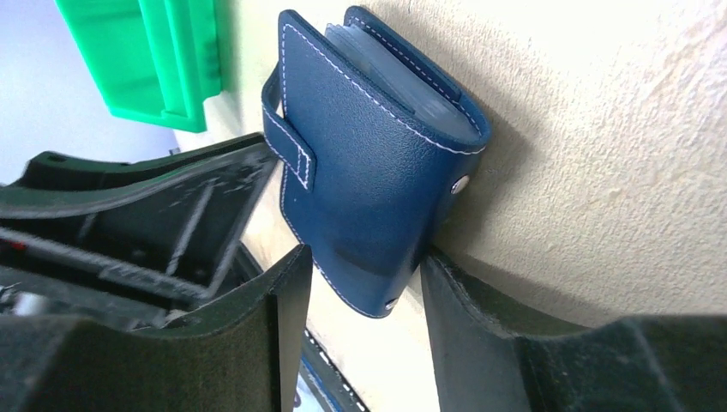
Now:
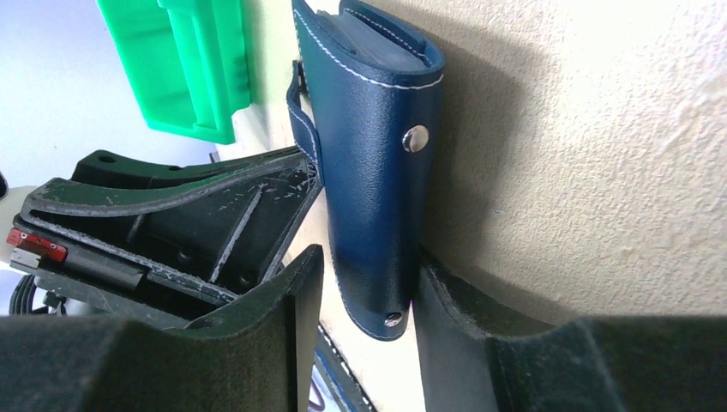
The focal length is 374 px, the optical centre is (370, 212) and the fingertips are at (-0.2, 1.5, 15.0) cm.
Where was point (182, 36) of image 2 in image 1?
[151, 19]
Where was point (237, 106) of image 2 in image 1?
[208, 93]
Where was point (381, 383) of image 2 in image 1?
[366, 365]
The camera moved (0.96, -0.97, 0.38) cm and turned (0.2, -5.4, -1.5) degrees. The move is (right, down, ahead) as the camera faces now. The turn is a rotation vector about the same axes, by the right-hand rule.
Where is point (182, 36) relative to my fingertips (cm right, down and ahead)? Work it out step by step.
Same point in image 1: (151, 19)
Lens distortion: small
Corrected for the turn = (151, 19) rotated by (-0.2, 5.4, 1.5) degrees = (201, 25)
Shift in x = 201 - 182 = 19 px
Pixels from centre = 201 - 370 = -169 px
Depth = (focal length × move right - pixels from centre × move ahead) / shift = (374 × 0.96 - (-169) × 0.38) / 19 = (359.04 - (-64.22)) / 19 = 423.26 / 19 = 22.3 cm
Right of the camera ≈ -11.4 cm
Down from the camera ≈ -10.6 cm
Offset = (right, down, depth) - fingertips = (-11.4, -10.6, 22.3) - (-0.2, 1.5, 15.0) = (-11.2, -12.1, 7.3) cm
Between the fingers? no
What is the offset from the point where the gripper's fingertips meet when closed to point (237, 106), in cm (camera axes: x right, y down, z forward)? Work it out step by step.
Same point in image 1: (208, 93)
Lens distortion: small
Corrected for the turn = (208, 93) rotated by (-0.2, 5.4, 1.5) degrees = (251, 95)
Shift in x = 251 - 237 = 14 px
Pixels from centre = 251 - 370 = -119 px
Depth = (focal length × move right - pixels from centre × move ahead) / shift = (374 × 0.96 - (-119) × 0.38) / 14 = (359.04 - (-45.22)) / 14 = 404.26 / 14 = 28.9 cm
Right of the camera = (x - centre x) × depth / focal length = (237 - 370) × 28.9 / 374 = -10.3 cm
Down from the camera = (y - centre y) × depth / focal length = (106 - 212) × 28.9 / 374 = -8.2 cm
Offset = (right, down, depth) - fingertips = (-10.3, -8.2, 28.9) - (-0.2, 1.5, 15.0) = (-10.1, -9.7, 13.9) cm
Between the fingers? no
